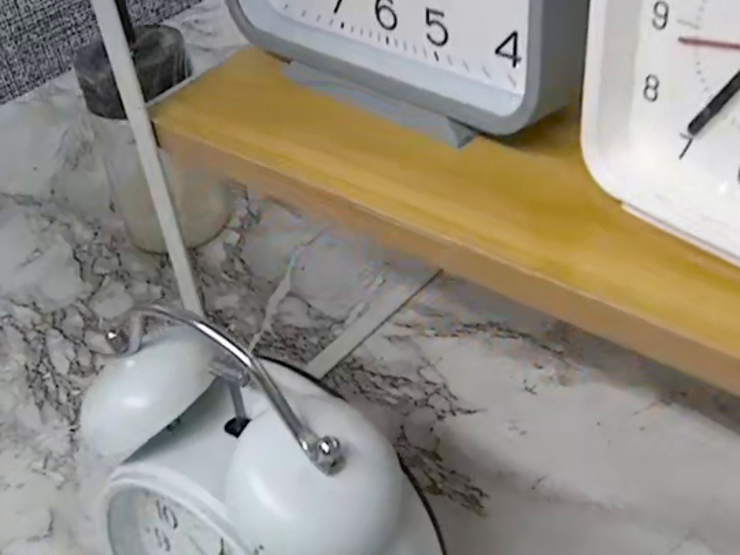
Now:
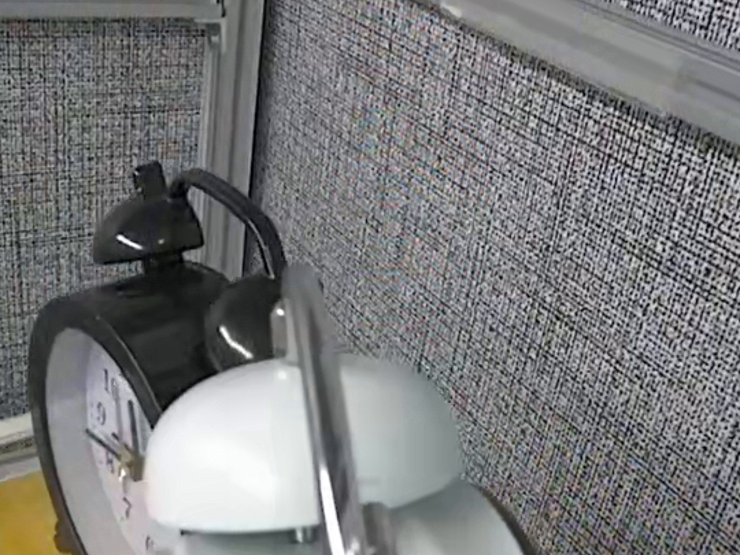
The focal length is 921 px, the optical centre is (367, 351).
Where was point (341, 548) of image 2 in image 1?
moved
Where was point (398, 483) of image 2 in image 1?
moved
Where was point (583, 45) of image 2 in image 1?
out of view
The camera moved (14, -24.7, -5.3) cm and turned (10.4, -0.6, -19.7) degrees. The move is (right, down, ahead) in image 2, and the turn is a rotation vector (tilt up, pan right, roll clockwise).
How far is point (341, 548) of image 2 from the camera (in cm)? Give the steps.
In image 1: it moved, so can't triangulate
Estimated depth ≈ 10.0 cm
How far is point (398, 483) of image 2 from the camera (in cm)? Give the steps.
In image 1: it moved, so can't triangulate
Estimated depth ≈ 12.8 cm
